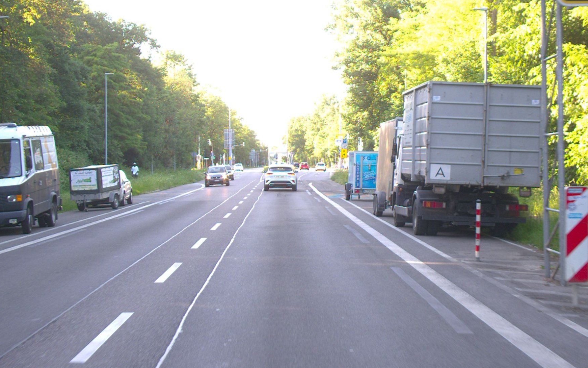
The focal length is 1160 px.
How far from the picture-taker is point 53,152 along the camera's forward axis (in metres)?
30.3

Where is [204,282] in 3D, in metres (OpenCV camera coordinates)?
(-1.14, 1.24, 14.71)

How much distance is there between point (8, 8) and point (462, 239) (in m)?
38.8

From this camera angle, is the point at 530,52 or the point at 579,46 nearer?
the point at 579,46

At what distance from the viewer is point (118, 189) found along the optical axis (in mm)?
42659

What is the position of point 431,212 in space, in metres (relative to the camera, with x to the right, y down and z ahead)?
(2.83, 0.57, 23.77)

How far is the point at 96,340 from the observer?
9872 mm

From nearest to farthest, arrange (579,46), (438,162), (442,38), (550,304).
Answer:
1. (550,304)
2. (438,162)
3. (579,46)
4. (442,38)

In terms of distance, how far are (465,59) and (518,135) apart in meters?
43.6

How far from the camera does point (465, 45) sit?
67.3m

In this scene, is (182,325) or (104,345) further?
(182,325)

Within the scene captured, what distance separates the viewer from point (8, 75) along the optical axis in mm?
52401

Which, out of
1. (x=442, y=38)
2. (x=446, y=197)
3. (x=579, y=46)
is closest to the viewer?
(x=446, y=197)

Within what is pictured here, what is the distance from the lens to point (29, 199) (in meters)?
27.2

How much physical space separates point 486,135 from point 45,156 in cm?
1167

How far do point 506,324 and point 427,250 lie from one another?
30.5ft

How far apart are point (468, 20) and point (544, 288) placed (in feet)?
206

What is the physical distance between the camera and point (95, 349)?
30.9ft

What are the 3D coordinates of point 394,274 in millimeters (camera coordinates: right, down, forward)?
(1383, 1231, 15921)

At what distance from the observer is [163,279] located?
597 inches

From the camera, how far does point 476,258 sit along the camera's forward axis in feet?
61.4

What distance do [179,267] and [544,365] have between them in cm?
881

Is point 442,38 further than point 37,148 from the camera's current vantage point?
Yes
